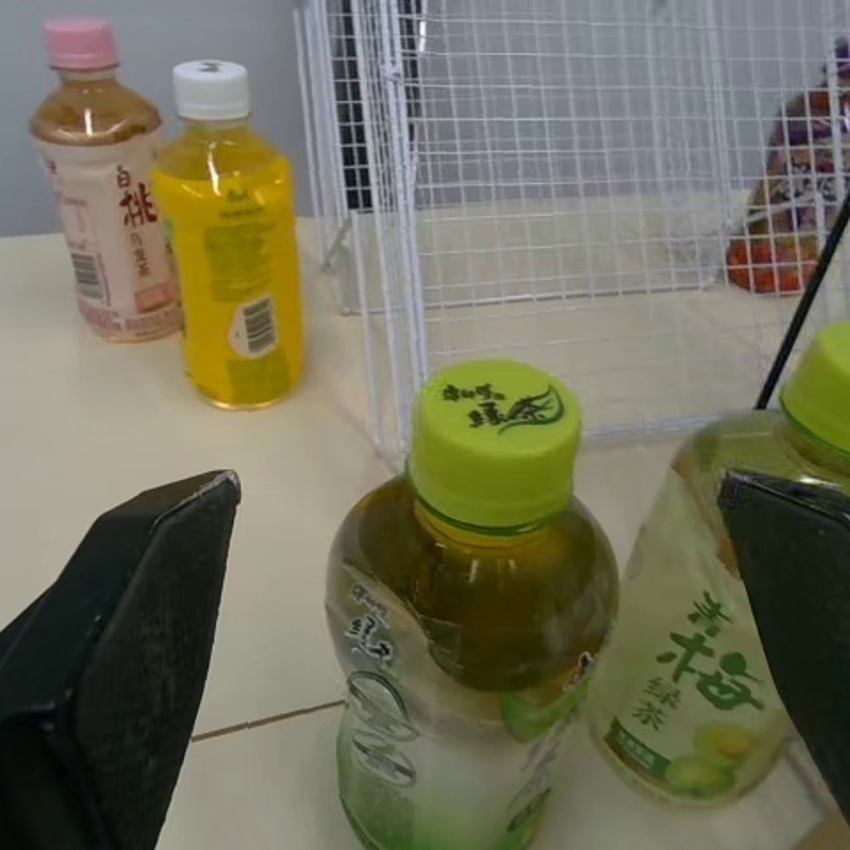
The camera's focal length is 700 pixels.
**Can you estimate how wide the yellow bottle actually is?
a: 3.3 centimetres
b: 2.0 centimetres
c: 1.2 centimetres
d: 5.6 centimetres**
d

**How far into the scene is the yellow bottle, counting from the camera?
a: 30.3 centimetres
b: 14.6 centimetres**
a

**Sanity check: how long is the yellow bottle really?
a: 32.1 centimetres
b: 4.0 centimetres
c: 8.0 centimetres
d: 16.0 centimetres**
d

